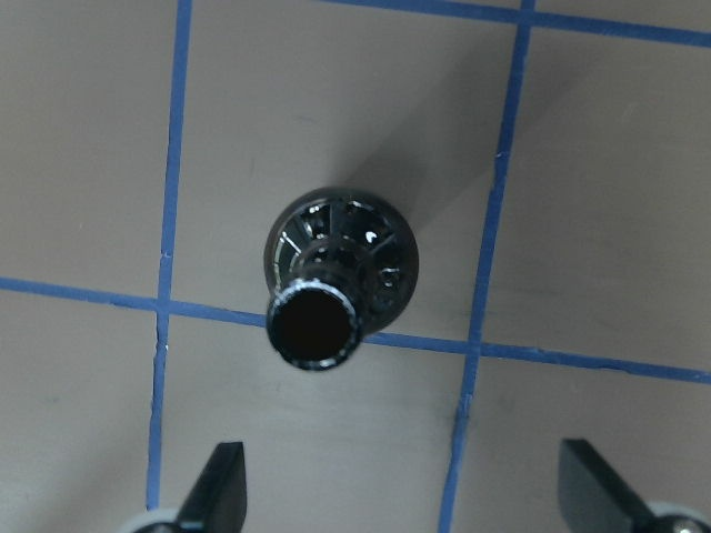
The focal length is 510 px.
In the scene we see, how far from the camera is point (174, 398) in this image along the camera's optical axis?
1.350 ft

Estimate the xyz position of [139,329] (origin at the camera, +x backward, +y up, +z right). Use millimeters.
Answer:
(-404, -50, -174)

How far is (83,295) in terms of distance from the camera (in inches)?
15.81

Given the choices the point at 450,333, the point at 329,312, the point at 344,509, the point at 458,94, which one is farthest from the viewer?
the point at 344,509

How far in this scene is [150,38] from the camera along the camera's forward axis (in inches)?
14.52

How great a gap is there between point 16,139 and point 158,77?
120 millimetres

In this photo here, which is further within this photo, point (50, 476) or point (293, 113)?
point (50, 476)

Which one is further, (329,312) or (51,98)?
(51,98)

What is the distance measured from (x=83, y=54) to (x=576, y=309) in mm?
409

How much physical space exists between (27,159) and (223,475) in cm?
36.4

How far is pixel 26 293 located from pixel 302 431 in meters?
0.244

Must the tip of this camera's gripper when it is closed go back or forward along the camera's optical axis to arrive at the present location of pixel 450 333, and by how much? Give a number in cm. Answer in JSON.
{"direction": "forward", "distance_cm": 23.3}

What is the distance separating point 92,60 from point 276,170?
15.4 cm

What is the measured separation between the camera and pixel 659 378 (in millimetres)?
392

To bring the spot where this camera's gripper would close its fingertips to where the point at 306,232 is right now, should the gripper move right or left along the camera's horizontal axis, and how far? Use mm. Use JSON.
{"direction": "left", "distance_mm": 35}

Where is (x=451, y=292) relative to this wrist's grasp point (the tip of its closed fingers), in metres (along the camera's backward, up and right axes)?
(-0.228, 0.038, 0.057)

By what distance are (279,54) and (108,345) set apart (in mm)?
260

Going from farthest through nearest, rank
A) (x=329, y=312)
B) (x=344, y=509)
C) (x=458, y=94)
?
(x=344, y=509)
(x=458, y=94)
(x=329, y=312)

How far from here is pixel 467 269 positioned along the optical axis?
0.385 meters

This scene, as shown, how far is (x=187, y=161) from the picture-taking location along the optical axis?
38.2cm

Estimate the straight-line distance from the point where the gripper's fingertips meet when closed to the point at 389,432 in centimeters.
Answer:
25.9

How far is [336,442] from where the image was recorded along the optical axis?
41.2 centimetres

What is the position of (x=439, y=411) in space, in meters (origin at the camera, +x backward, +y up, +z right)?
(-0.404, -0.115, 0.062)

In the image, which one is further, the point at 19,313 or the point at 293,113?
the point at 19,313

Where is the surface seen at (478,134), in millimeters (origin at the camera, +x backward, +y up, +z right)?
(-370, 94, 85)

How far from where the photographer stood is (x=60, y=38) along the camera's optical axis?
0.371m

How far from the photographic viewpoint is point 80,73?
14.75 inches
